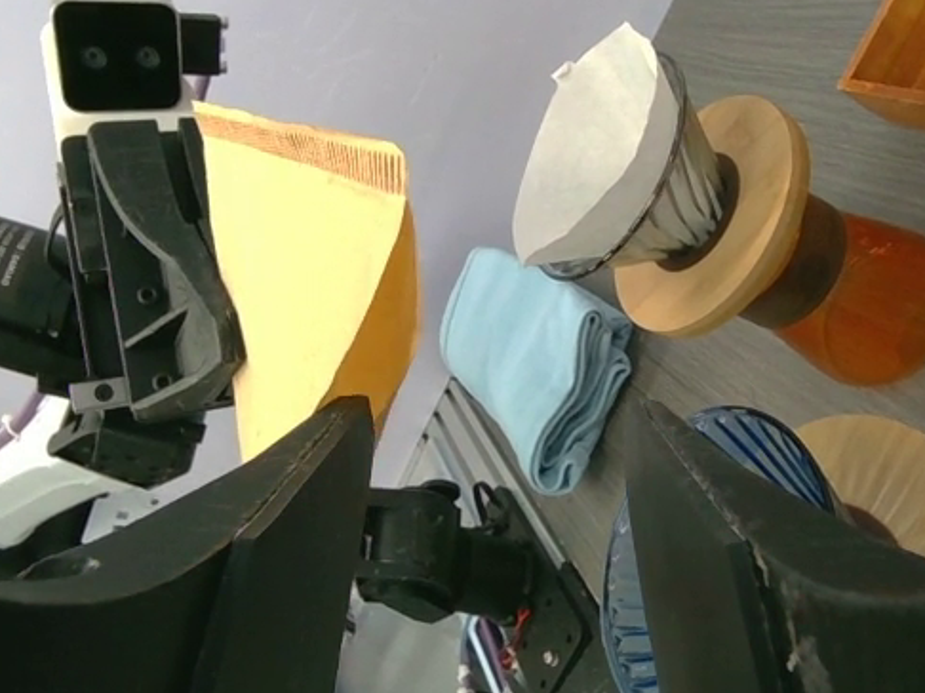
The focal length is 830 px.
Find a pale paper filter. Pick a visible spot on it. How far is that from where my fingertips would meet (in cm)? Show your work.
Where the fingertips would meet: at (492, 415), depth ≈ 14.9 cm
Pale paper filter: at (600, 151), depth ≈ 33.5 cm
Ahead = object depth - fingertip depth = 33.5 - 14.9 = 18.6 cm
Right of the fingertips ≈ 4.0 cm
Down from the fingertips ≈ -8.5 cm
Distance = √(ahead² + right² + down²) = √(18.6² + 4.0² + (-8.5)²) = 20.8 cm
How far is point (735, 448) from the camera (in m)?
0.24
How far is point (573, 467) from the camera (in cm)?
60.6
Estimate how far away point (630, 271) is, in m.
0.42
